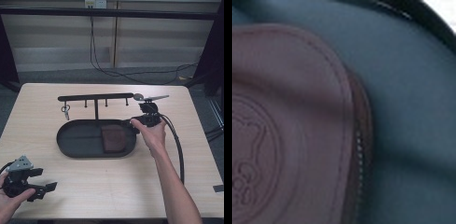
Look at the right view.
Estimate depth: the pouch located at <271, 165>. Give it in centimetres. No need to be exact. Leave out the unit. 16
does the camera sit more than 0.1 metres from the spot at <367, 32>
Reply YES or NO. YES
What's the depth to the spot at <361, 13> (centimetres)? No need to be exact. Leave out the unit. 19
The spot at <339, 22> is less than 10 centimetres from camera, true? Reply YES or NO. NO
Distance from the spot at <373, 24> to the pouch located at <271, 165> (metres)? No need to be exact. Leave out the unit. 0.07
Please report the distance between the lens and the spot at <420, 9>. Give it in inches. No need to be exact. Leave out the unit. 7
